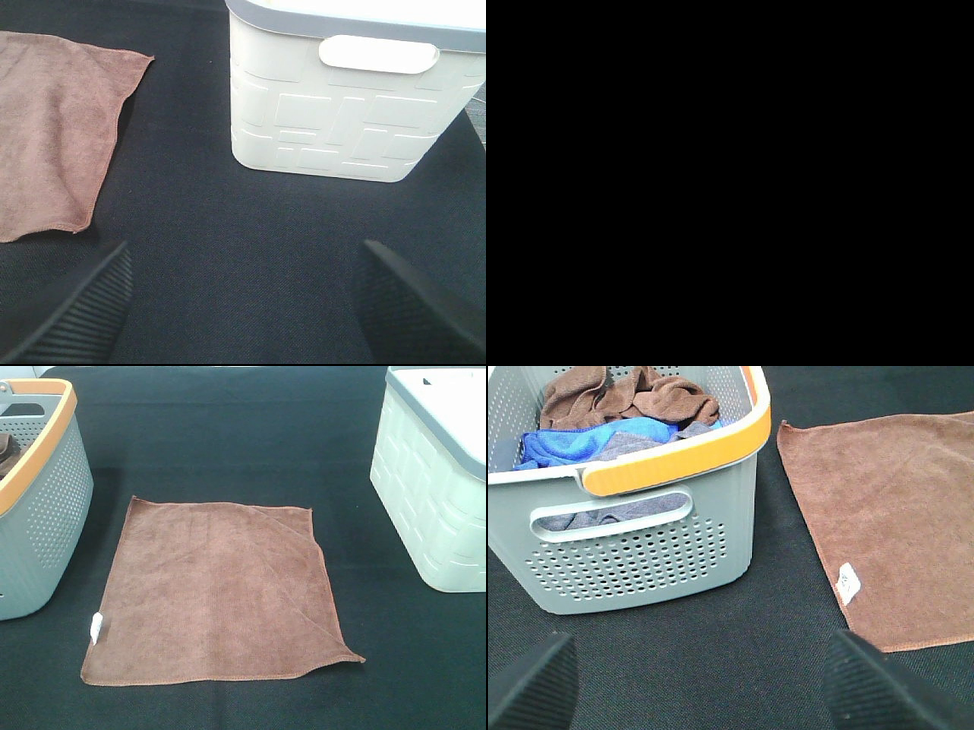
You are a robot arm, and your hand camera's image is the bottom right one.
How much should the hand move in the plane normal to the approach direction to point right at the blue cloth near (579, 443) (centimeters)? Answer: left 13.3 / up 1.7
How much further along its pointing direction must the tool tip go to reach the level of the blue cloth near (579, 443) (centimeters)? Digits only. Answer: 39.9
